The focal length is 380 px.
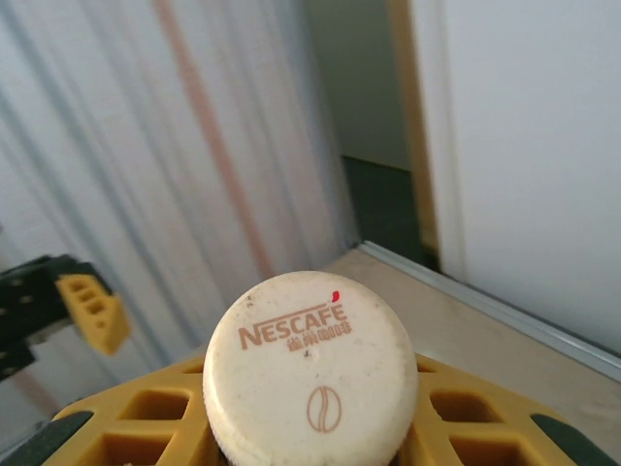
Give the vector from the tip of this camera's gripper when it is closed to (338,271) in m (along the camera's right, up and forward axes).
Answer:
(0.072, -0.065, 0.834)

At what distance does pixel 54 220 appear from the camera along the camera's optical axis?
677 millimetres

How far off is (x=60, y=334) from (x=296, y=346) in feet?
2.778

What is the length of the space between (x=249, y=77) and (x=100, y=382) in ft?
2.345

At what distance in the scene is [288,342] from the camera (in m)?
0.065

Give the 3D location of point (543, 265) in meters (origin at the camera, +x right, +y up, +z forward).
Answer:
(0.415, -0.061, 0.669)

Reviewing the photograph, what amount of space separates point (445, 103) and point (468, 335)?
0.413 meters

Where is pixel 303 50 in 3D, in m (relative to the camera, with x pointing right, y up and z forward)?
(-0.011, 0.388, 0.823)

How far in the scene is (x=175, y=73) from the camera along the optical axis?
0.712 m

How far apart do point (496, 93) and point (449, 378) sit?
63.0 centimetres

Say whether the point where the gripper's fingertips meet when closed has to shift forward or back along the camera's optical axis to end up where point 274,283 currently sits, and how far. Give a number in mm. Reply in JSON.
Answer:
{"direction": "back", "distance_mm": 20}

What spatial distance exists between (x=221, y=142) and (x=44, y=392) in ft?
2.015

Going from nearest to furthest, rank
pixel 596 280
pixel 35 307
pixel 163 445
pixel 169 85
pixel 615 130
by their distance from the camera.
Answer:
pixel 163 445, pixel 35 307, pixel 615 130, pixel 596 280, pixel 169 85

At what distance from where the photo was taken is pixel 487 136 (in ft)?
2.105

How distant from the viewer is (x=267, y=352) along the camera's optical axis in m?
0.064

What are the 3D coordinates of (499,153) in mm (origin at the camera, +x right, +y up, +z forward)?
(321, 129, 639)

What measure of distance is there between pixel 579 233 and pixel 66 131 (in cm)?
85.4

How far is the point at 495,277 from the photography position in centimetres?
78.2

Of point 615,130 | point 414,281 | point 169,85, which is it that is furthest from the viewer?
point 414,281

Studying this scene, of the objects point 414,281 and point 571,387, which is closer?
point 571,387

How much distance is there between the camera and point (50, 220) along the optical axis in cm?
67.4

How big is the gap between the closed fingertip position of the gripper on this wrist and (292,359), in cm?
3.4

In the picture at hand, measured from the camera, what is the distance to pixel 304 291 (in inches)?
2.86

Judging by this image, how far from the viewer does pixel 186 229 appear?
2.660 feet

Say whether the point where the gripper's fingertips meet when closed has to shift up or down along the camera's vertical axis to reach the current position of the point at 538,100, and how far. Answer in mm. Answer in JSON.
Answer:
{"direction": "up", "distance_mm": 221}

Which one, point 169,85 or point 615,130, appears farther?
point 169,85

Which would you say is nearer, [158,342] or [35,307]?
[35,307]
